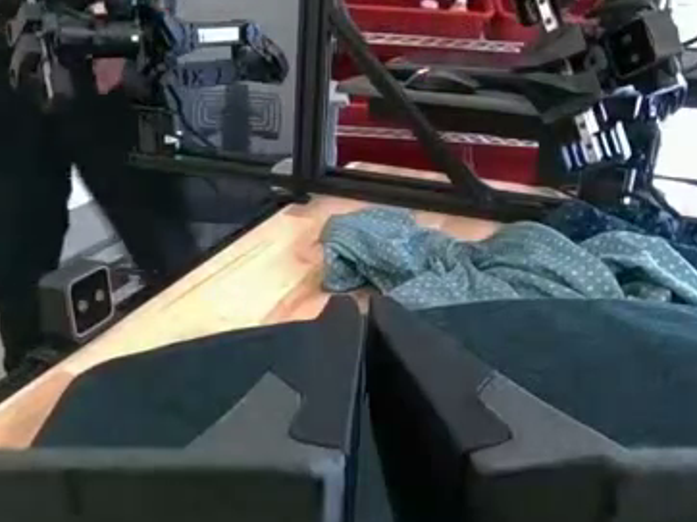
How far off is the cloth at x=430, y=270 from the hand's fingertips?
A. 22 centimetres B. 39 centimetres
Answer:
B. 39 centimetres
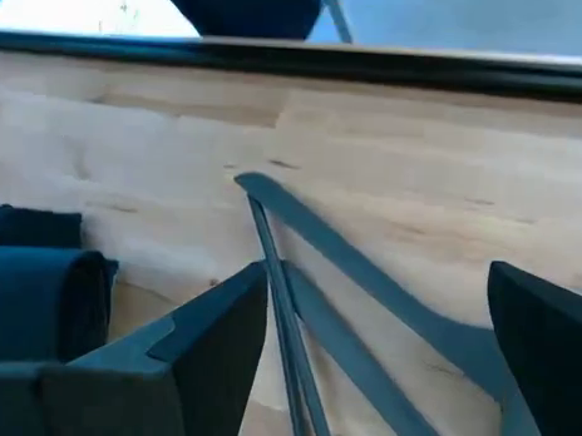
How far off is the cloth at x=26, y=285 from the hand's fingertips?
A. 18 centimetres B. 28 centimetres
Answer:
B. 28 centimetres
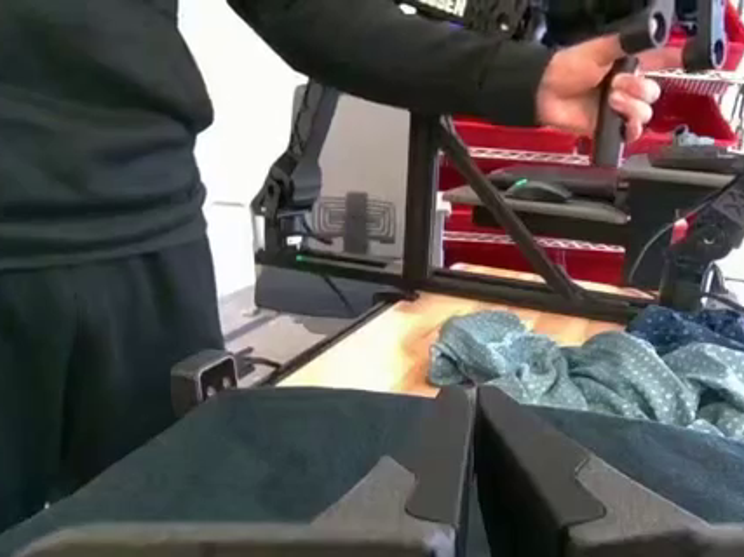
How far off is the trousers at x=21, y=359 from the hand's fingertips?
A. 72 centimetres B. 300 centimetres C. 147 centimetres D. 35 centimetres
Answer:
D. 35 centimetres
